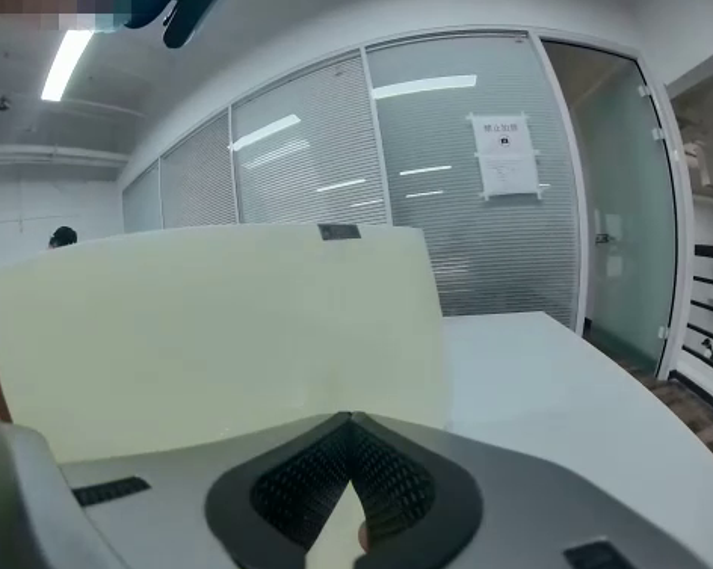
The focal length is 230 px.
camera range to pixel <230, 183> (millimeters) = 1525
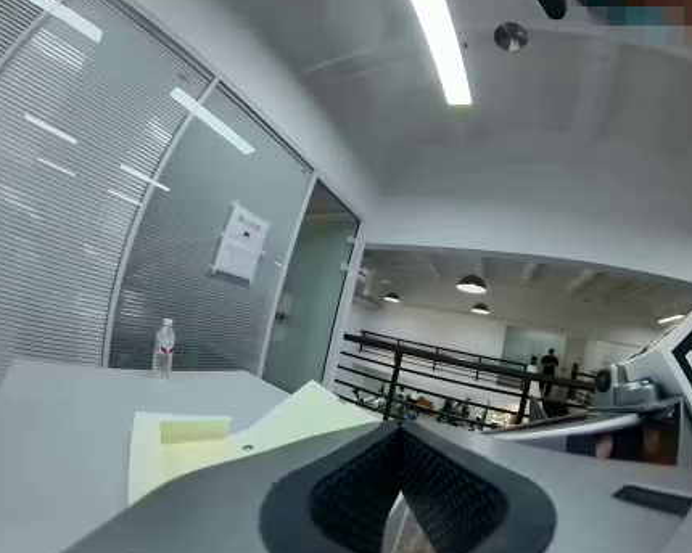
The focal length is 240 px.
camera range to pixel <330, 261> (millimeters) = 2811
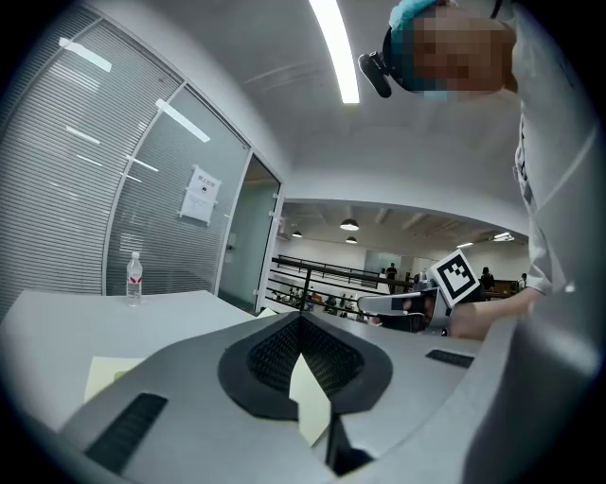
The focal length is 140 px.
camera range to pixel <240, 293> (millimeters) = 2297
